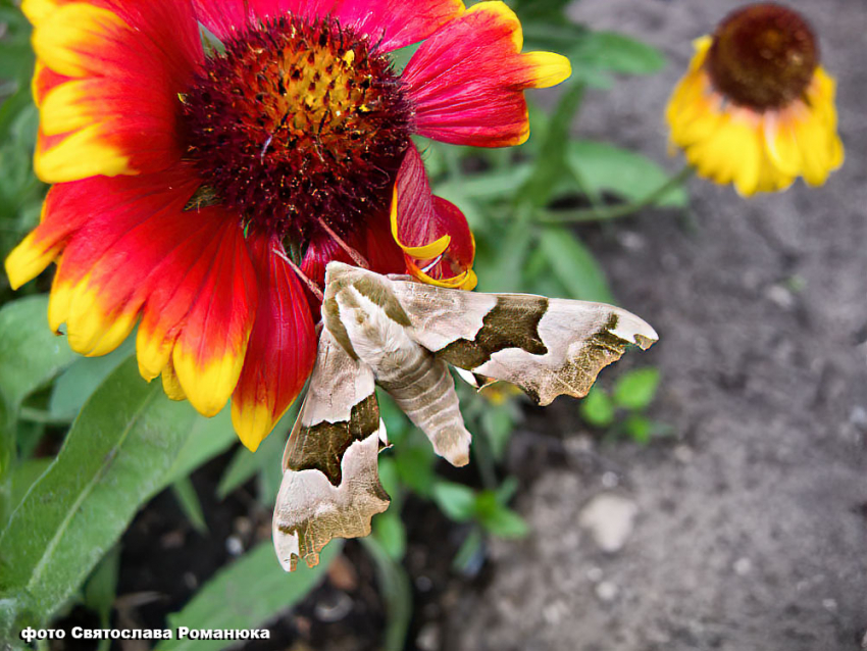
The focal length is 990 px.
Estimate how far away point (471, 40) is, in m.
0.123
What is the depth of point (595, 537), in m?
0.203
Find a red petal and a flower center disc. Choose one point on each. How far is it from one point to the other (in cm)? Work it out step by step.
Red petal: pixel (272, 347), depth: about 12.1 cm
Flower center disc: pixel (298, 127), depth: about 12.2 cm
Gap in the image plane: about 2.7 cm
Depth gap = 12.2 - 12.1 = 0.1 cm
Straight-line distance = sqrt(gap in the image plane^2 + depth gap^2) = sqrt(2.7^2 + 0.1^2) = 2.7 cm
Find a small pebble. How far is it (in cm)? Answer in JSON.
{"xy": [609, 520], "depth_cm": 20.5}
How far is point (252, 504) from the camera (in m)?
0.201
